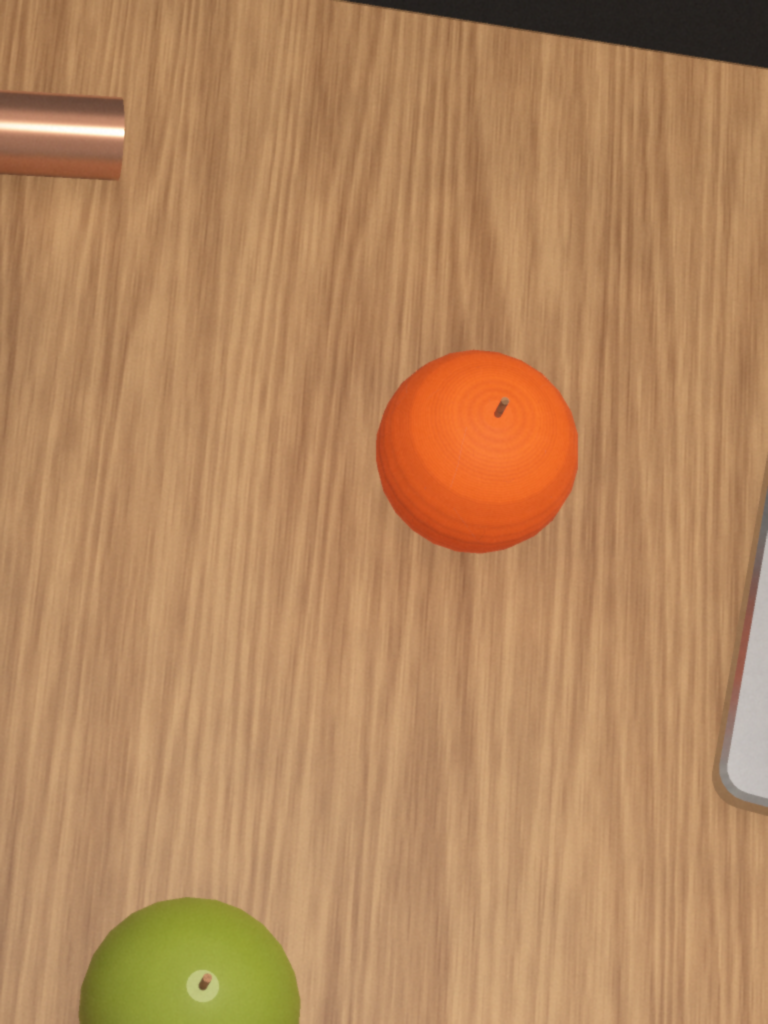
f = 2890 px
what's the real distance the spot at 260,968 to the spot at 308,613
[centimetres] Answer in a sentence.
Taking depth into account, the spot at 260,968 and the spot at 308,613 are 13.8 cm apart.
How far does the camera sit from the spot at 260,968? [centimetres] Answer in a sentence.
The photo places the spot at 260,968 at a depth of 80.2 cm.
Are the camera and the spot at 231,929 less than 40 cm apart?
nope
Given the spot at 308,613 and the spot at 643,2, return the one farther from the camera. Answer in a sentence.
Between the spot at 308,613 and the spot at 643,2, the one lying at greater depth is the spot at 643,2.
How far from the camera would you say the spot at 96,594 is? [centimetres] Answer in a sentence.
The camera depth at the spot at 96,594 is 89.1 cm.
How far from the camera would you say the spot at 556,239 is? [centimetres] Answer in a sentence.
Relative to the camera, the spot at 556,239 sits at a depth of 96.8 cm.
How far into the scene is the spot at 475,541, counting from the camera? [centimetres] Answer in a sentence.
From the viewpoint of this photo, the spot at 475,541 is 88.6 cm away.
What is the distance between the spot at 231,929 and the spot at 96,594, measured point to point? [centimetres] Answer in a sentence.
The 3D distance between the spot at 231,929 and the spot at 96,594 comes to 13.3 cm.
